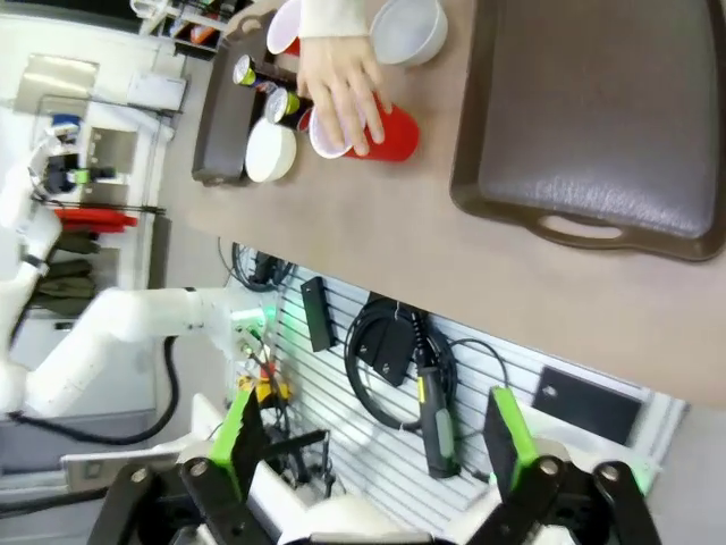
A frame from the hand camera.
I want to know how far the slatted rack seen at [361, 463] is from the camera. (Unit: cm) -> ~76.6 cm.
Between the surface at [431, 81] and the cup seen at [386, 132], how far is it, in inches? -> ~4.3 in.
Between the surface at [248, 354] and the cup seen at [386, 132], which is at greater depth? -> The surface at [248, 354].
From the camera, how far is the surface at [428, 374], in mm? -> ~602 mm.
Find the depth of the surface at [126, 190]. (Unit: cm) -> ~348.9 cm.
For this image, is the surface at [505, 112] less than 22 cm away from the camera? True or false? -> False.
